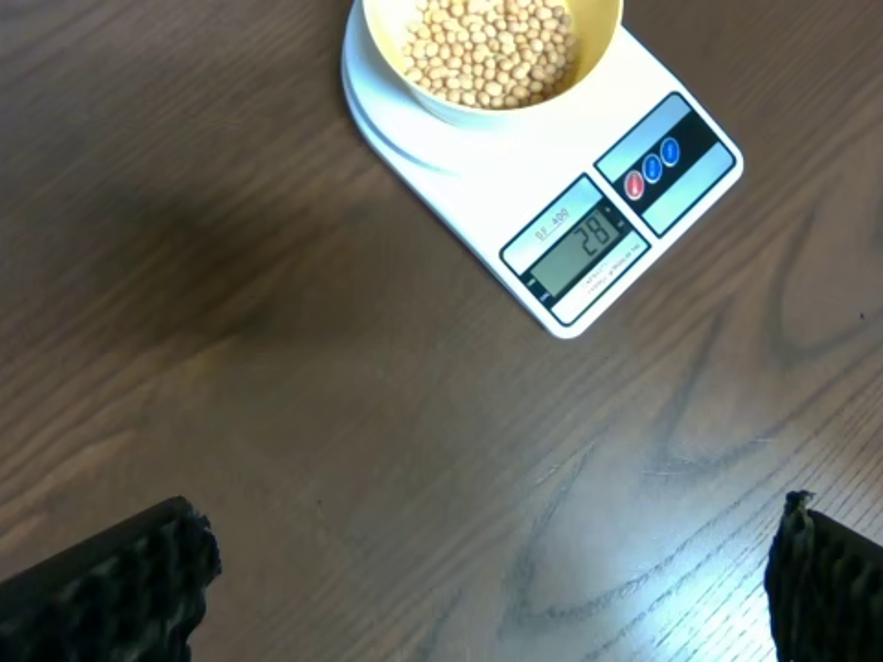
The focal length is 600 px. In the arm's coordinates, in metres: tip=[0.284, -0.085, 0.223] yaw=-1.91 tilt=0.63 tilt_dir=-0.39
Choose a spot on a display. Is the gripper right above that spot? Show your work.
Display: pixel (591, 238)
Spot straight below the gripper: (476, 466)
Offset right in the picture ≈ 0.060 m
Offset up in the picture ≈ 0.124 m
Picture right, in the arm's axes = (cos(yaw), sin(yaw)) = (cos(-1.91), sin(-1.91)) = (-0.333, -0.943)
Picture up, in the arm's axes = (-sin(yaw), cos(yaw)) = (0.943, -0.333)
Move = offset right · picture right + offset up · picture up = 0.060 · (-0.333, -0.943) + 0.124 · (0.943, -0.333) = (0.097, -0.098) m
Goal = tip + move = (0.284, -0.085) + (0.097, -0.098) = (0.381, -0.183) m
Distance to move = √(0.097² + (-0.098)²) = 0.138 m
Lined up (within 0.02 m)? 0.138 ≥ 0.02, so no
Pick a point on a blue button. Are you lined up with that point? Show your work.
Blue button: pixel (668, 149)
Spot straight below the gripper: (476, 466)
Offset right in the picture ≈ 0.105 m
Offset up in the picture ≈ 0.177 m
Picture right, in the arm's axes = (cos(yaw), sin(yaw)) = (cos(-1.91), sin(-1.91)) = (-0.333, -0.943)
Picture up, in the arm's axes = (-sin(yaw), cos(yaw)) = (0.943, -0.333)
Move = offset right · picture right + offset up · picture up = 0.105 · (-0.333, -0.943) + 0.177 · (0.943, -0.333) = (0.132, -0.158) m
Goal = tip + move = (0.284, -0.085) + (0.132, -0.158) = (0.416, -0.243) m
Distance to move = √(0.132² + (-0.158)²) = 0.206 m
Lined up (within 0.02 m)? 0.206 ≥ 0.02, so no
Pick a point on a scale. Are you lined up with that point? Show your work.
Scale: pixel (571, 195)
Spot straight below the gripper: (476, 466)
Offset right in the picture ≈ 0.049 m
Offset up in the picture ≈ 0.147 m
Picture right, in the arm's axes = (cos(yaw), sin(yaw)) = (cos(-1.91), sin(-1.91)) = (-0.333, -0.943)
Picture up, in the arm's axes = (-sin(yaw), cos(yaw)) = (0.943, -0.333)
Move = offset right · picture right + offset up · picture up = 0.049 · (-0.333, -0.943) + 0.147 · (0.943, -0.333) = (0.122, -0.095) m
Goal = tip + move = (0.284, -0.085) + (0.122, -0.095) = (0.406, -0.180) m
Distance to move = √(0.122² + (-0.095)²) = 0.155 m
Lined up (within 0.02 m)? 0.155 ≥ 0.02, so no
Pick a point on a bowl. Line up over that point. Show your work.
Bowl: pixel (390, 35)
Spot straight below the gripper: (476, 466)
Offset right in the picture ≈ -0.047 m
Offset up in the picture ≈ 0.207 m
Picture right, in the arm's axes = (cos(yaw), sin(yaw)) = (cos(-1.91), sin(-1.91)) = (-0.333, -0.943)
Picture up, in the arm's axes = (-sin(yaw), cos(yaw)) = (0.943, -0.333)
Move = offset right · picture right + offset up · picture up = -0.047 · (-0.333, -0.943) + 0.207 · (0.943, -0.333) = (0.211, -0.025) m
Goal = tip + move = (0.284, -0.085) + (0.211, -0.025) = (0.495, -0.110) m
Distance to move = √(0.211² + (-0.025)²) = 0.212 m
Lined up before moving (within 0.02 m)? 0.212 ≥ 0.02, so no
